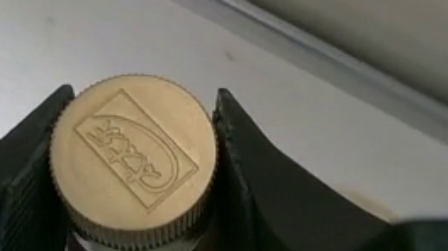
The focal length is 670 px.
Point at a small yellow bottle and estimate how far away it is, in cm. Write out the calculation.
Pixel: (134, 139)
Endpoints: (69, 217), (208, 214)
Size in pixels = √((208 − 69)² + (217 − 214)²) = 139 px
True size ≈ 2.3 cm
Depth = focal length × true size / size in pixels = 670 × 2.3 / 139 = 11.1 cm
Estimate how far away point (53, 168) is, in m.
0.107
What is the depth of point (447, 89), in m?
0.543
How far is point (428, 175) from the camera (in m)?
0.477
